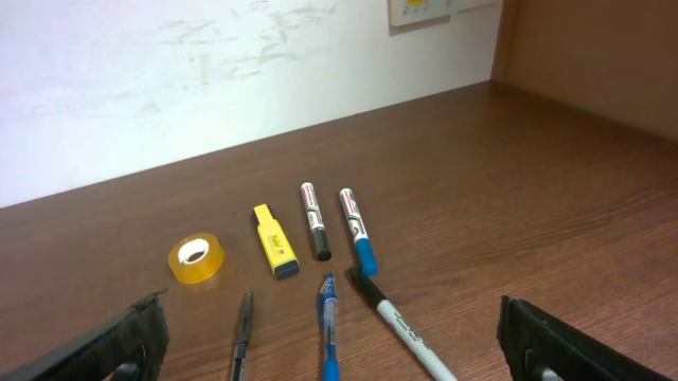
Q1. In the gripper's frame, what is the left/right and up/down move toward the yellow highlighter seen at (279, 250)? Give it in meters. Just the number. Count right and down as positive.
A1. (-0.058, 0.128)

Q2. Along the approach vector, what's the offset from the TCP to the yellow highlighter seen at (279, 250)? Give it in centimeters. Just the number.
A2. 21.7

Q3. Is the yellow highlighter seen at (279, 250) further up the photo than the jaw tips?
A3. yes

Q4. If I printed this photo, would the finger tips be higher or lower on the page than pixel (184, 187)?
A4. lower

